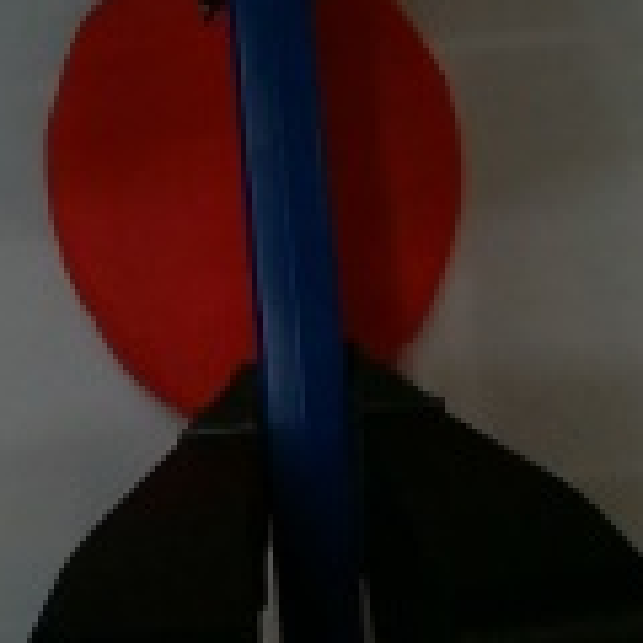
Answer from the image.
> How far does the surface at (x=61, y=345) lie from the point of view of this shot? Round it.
I'd estimate 18 cm.
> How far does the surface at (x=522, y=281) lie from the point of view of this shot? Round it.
I'd estimate 20 cm.
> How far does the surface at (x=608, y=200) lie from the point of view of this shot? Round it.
I'd estimate 20 cm.
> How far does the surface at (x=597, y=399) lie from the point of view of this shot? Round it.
I'd estimate 20 cm.
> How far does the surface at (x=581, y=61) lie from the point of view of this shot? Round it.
I'd estimate 21 cm.
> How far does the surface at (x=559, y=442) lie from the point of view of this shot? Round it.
I'd estimate 19 cm.
